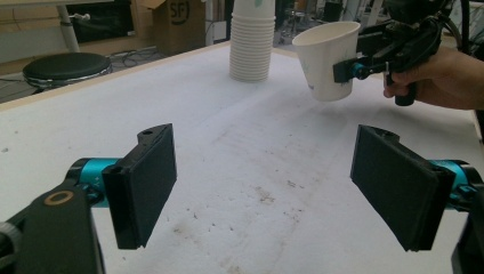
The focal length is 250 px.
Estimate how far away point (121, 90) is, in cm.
37.4
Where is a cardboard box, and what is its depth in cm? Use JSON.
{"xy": [178, 14], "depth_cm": 233.1}
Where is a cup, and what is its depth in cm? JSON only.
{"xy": [324, 45], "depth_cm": 27.9}
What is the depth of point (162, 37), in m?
2.442
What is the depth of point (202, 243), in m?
0.176
